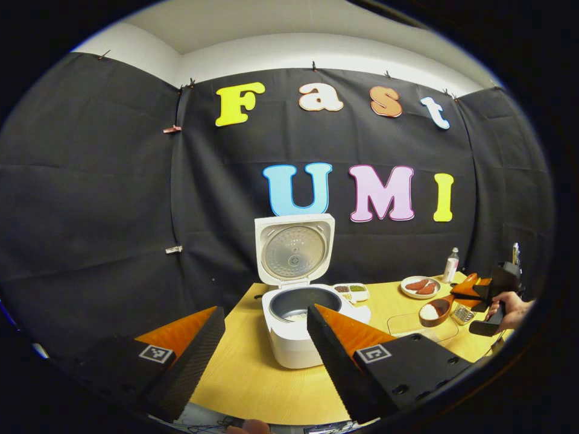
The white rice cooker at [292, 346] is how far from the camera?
31.4 centimeters.

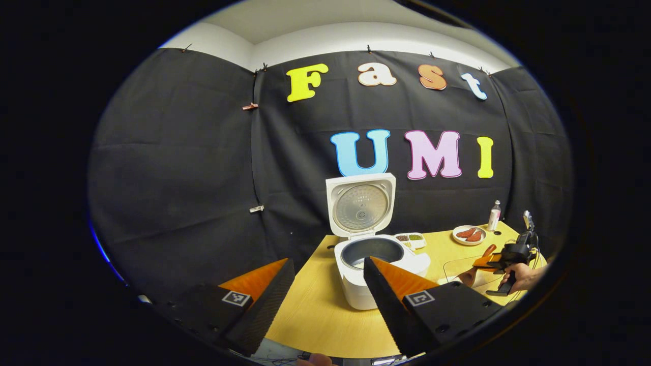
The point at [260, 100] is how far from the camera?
93.2 centimeters.

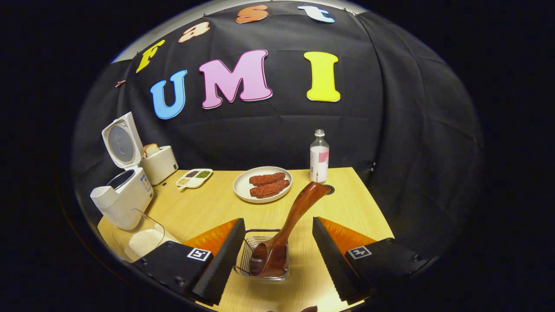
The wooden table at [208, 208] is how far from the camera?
36.2 centimeters.

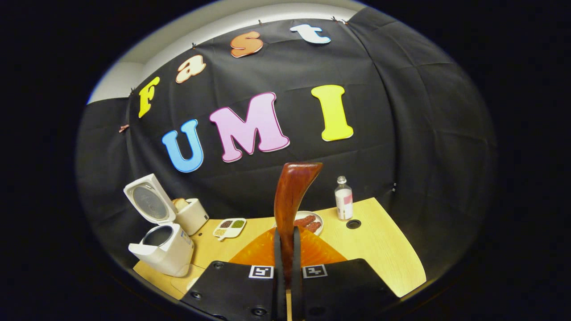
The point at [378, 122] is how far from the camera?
59.6 centimeters.

